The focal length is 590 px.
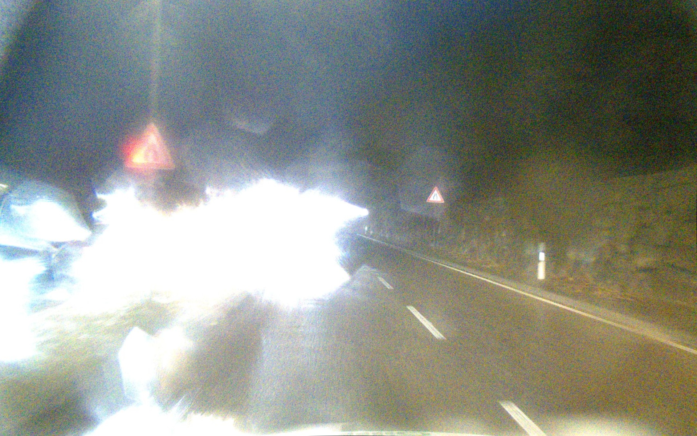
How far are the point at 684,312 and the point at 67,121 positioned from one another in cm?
1018

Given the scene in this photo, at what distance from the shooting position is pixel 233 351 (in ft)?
23.4

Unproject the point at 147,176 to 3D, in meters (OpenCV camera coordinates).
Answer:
(-3.56, -0.62, 10.10)

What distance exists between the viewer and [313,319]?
9.38 metres

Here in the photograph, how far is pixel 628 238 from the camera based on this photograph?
11.5 m

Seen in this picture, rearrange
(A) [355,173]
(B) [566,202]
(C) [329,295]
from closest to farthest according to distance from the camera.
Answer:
(C) [329,295], (B) [566,202], (A) [355,173]

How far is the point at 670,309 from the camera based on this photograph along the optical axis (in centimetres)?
947

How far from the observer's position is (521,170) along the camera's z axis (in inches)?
1156

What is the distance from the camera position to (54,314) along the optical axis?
8968 millimetres

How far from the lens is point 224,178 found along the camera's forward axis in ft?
34.3

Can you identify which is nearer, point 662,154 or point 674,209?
point 674,209

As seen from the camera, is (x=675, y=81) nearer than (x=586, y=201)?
No

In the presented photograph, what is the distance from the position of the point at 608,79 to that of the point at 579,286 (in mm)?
12175

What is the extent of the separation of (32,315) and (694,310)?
10.0 m

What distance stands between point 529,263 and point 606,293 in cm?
328

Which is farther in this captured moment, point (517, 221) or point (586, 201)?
point (517, 221)

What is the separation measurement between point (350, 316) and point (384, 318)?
554 millimetres

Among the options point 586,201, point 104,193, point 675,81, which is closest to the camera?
point 104,193

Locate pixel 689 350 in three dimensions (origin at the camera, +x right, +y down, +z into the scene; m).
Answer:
(4.14, 1.60, 7.24)

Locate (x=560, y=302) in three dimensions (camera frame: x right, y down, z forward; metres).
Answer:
(4.12, 1.67, 11.71)

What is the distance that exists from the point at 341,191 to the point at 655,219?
5676cm

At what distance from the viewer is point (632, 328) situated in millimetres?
8922

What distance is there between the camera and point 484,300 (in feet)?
38.5
